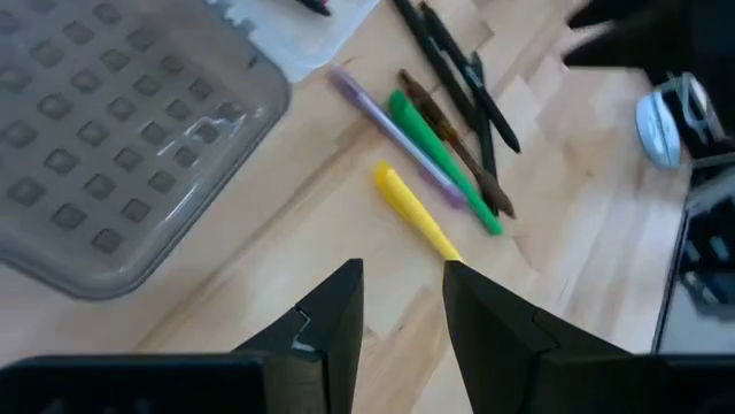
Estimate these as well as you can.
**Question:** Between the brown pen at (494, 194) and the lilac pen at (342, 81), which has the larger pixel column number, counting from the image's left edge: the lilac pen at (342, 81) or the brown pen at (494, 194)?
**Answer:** The brown pen.

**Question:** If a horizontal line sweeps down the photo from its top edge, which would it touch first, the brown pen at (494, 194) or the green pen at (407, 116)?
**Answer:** The green pen.

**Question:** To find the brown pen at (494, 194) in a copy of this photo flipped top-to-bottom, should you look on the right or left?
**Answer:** Right.

